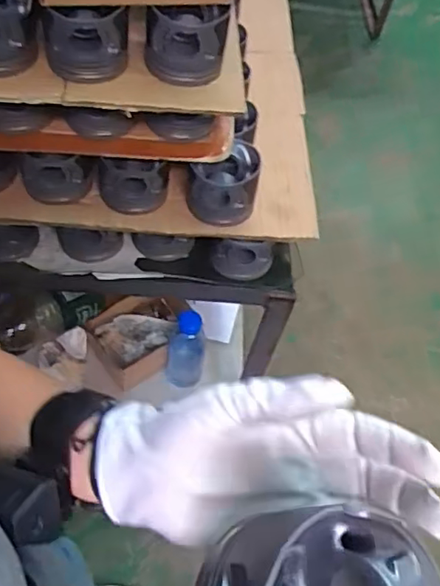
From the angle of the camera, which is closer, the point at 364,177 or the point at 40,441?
the point at 40,441

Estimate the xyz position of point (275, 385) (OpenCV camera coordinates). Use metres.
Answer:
(0.026, 0.043, 0.276)

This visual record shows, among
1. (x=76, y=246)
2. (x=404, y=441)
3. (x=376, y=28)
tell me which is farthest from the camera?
(x=376, y=28)

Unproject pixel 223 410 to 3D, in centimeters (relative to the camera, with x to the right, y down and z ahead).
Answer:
(0.2, 5.7, 28.7)

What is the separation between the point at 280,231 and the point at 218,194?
9.7 cm

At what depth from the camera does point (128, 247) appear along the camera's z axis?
0.824 metres

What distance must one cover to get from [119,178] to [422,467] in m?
0.514

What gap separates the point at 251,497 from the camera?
306mm

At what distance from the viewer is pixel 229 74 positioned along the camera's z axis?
0.623 metres

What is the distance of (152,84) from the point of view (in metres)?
0.624

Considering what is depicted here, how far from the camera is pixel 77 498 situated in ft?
1.152

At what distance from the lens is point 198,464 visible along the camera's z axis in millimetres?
294

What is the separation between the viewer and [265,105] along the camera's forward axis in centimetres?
94.0

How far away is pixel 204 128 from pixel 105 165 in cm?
13.2

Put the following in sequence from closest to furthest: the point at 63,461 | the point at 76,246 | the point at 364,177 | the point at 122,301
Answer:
the point at 63,461, the point at 76,246, the point at 122,301, the point at 364,177

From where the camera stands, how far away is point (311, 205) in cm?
78.0

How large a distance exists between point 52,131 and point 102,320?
1.814 ft

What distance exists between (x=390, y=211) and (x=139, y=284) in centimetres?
142.7

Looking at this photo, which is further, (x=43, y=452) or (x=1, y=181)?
(x=1, y=181)

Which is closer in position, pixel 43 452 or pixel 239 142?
pixel 43 452

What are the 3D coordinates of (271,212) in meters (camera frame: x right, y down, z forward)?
(0.066, -0.104, 0.747)

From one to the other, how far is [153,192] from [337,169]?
4.920ft

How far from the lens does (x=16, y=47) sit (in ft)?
1.917
